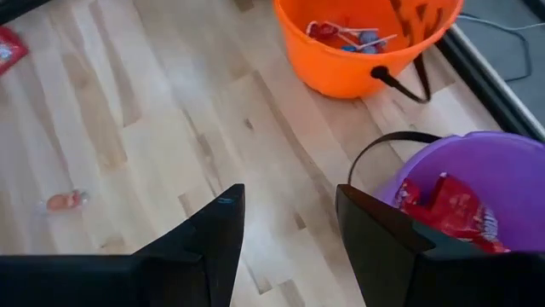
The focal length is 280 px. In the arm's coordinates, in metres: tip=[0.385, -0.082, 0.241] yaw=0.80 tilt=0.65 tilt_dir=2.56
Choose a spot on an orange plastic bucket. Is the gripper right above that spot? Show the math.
Orange plastic bucket: at (334, 69)
Spot straight below the gripper: (308, 220)
Offset right in the picture ≈ 0.032 m
Offset up in the picture ≈ 0.142 m
Picture right, in the arm's axes = (cos(yaw), sin(yaw)) = (cos(0.80), sin(0.80)) = (0.697, 0.717)
Picture up, in the arm's axes = (-sin(yaw), cos(yaw)) = (-0.717, 0.697)
Move = offset right · picture right + offset up · picture up = 0.032 · (0.697, 0.717) + 0.142 · (-0.717, 0.697) = (-0.080, 0.122) m
New position = tip + move = (0.385, -0.082) + (-0.080, 0.122) = (0.305, 0.040) m
Length of the move = √((-0.080)² + 0.122²) = 0.146 m
Lined up (within 0.02 m)? 0.146 ≥ 0.02, so no
